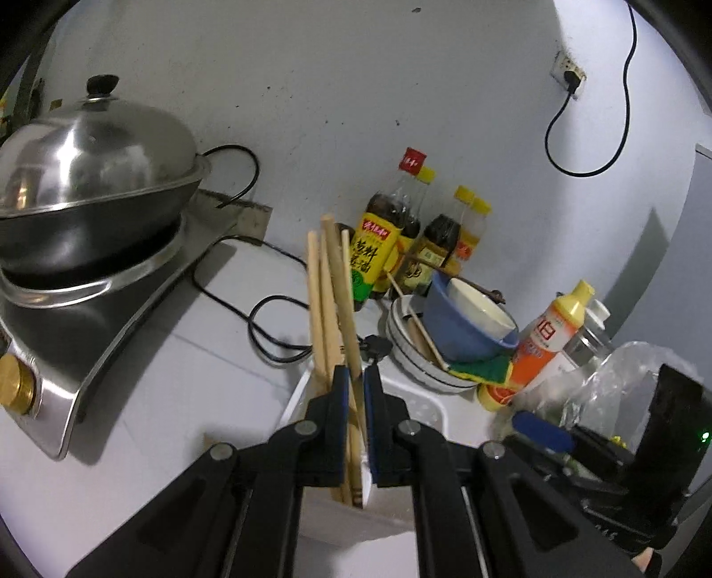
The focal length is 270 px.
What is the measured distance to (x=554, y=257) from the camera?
52.3 cm

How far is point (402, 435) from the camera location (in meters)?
0.07

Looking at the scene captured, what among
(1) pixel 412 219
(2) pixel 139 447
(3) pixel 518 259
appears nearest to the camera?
(2) pixel 139 447

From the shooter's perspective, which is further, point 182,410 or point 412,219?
point 412,219

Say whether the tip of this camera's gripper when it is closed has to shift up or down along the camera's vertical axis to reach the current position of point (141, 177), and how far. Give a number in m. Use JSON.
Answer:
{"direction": "up", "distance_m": 0.142}

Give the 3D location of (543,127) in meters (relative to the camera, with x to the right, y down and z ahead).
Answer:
(0.383, -0.353, 0.361)

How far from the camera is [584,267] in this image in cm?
53.8

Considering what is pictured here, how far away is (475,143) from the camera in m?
0.40

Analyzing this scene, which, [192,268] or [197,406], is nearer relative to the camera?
[197,406]

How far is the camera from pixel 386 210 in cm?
36.0

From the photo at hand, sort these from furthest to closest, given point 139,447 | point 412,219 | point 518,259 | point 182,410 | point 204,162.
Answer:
point 518,259 → point 412,219 → point 204,162 → point 182,410 → point 139,447

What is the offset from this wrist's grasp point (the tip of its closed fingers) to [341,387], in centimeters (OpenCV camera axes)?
(-0.4, -0.1, -2.4)

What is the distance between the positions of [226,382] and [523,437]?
268 millimetres

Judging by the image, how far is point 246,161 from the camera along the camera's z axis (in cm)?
41.5

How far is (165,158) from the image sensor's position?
0.603 feet

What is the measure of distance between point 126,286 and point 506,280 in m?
0.67

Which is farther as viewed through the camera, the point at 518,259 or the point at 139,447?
the point at 518,259

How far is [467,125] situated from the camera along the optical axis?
1.251 ft

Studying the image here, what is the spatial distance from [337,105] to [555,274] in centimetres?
62.3

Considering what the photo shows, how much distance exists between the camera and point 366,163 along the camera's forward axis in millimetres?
431

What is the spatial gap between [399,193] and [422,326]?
0.621 feet

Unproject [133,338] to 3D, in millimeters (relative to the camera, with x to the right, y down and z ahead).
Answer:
(-247, 39, 234)

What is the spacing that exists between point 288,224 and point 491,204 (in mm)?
400

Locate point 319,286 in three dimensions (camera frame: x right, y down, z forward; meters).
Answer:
(-0.021, -0.010, 0.170)

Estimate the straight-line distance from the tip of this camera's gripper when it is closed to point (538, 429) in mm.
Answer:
158

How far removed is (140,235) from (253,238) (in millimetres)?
312

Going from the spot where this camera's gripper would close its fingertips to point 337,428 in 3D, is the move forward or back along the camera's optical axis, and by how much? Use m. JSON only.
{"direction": "back", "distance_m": 0.048}
